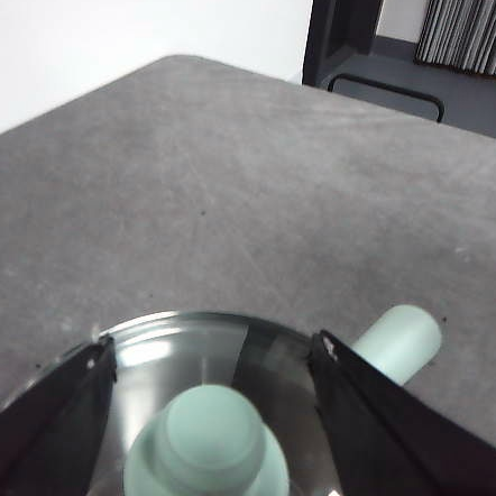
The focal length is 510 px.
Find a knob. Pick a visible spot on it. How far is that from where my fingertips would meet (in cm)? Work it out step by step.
Where the fingertips would meet: at (218, 349), depth ≈ 12.3 cm
Knob: at (207, 446), depth ≈ 14.1 cm
Ahead = object depth - fingertip depth = 14.1 - 12.3 = 1.8 cm
Right of the fingertips ≈ -0.3 cm
Down from the fingertips ≈ 3.1 cm
Total distance = √(ahead² + right² + down²) = √(1.8² + (-0.3)² + 3.1²) = 3.6 cm
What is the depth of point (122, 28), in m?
0.745
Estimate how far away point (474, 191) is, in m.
0.590
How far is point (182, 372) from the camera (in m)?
0.229
